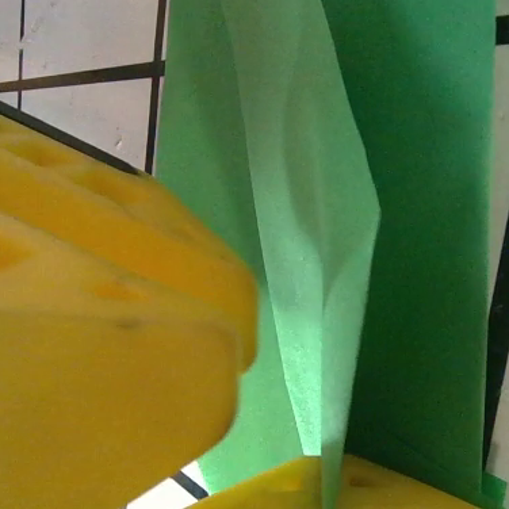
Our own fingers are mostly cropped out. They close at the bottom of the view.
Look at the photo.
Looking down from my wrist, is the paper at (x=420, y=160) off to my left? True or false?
false
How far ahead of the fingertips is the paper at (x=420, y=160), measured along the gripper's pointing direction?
around 1.1 cm
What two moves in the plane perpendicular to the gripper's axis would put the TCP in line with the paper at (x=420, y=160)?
1.4 cm to the right, 5.4 cm up
